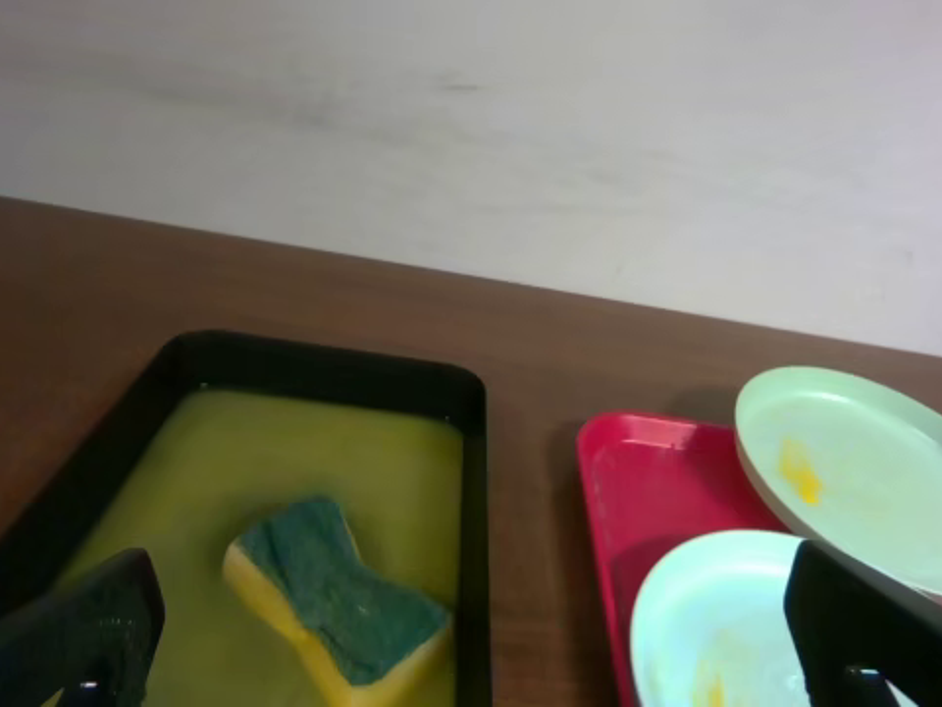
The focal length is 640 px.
Suppose the black tray at (209,360) gets nudged to the left in the picture; would it end up more centred?
no

If we cropped this photo down to only its right half, would the part of the black tray at (209,360) still be in it?
no

